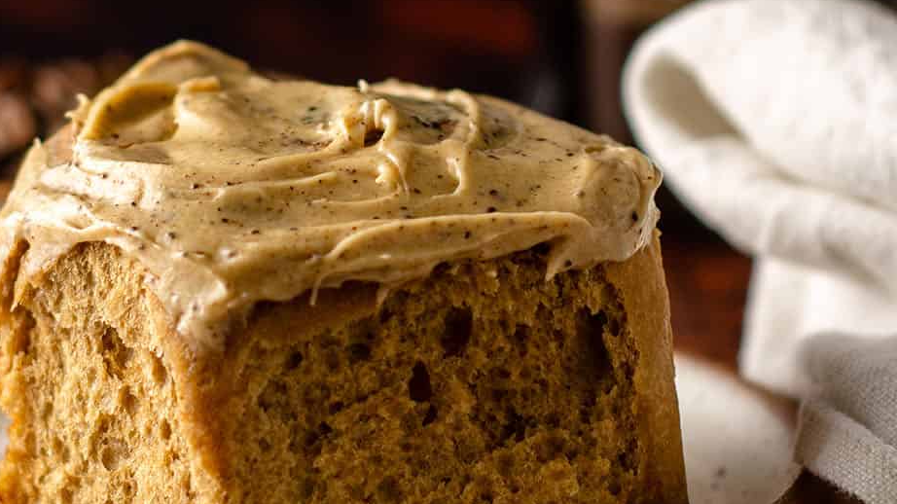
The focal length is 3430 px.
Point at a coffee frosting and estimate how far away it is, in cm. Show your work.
Location: (308, 184)
Endpoints: (12, 189), (658, 178)
Span in the image = sqrt((658 - 12)**2 + (189 - 178)**2) = 646 px
Physical span ~ 9.4 cm
Depth = focal length * physical span / span in the image = 3430 * 9.4 / 646 = 49.9 cm
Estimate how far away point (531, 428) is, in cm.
49.9
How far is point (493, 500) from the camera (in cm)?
49.4
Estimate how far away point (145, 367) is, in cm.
49.4
